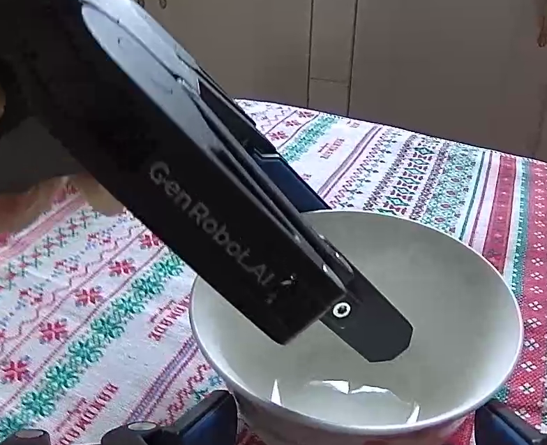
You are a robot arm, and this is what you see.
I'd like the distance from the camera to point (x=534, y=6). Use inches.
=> Roughly 30.3 inches.
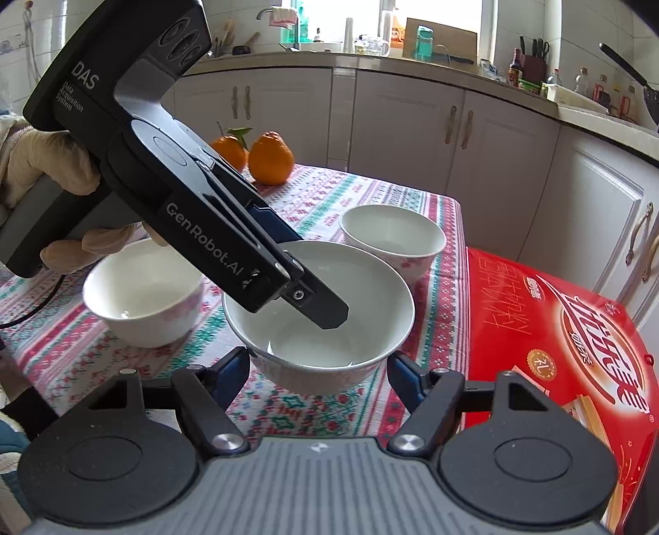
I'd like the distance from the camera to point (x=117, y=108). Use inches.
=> Roughly 3.2 inches.
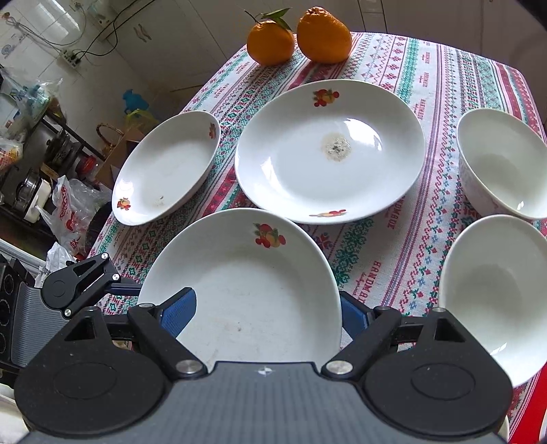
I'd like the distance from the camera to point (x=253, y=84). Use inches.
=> Roughly 13.7 inches.
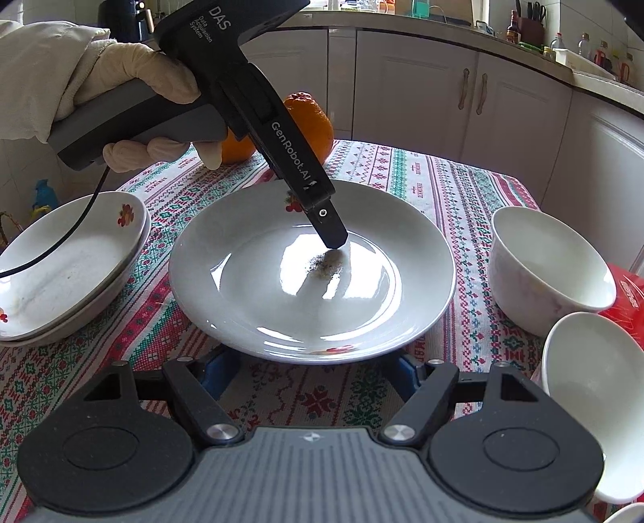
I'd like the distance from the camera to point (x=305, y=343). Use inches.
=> Roughly 5.8 inches.
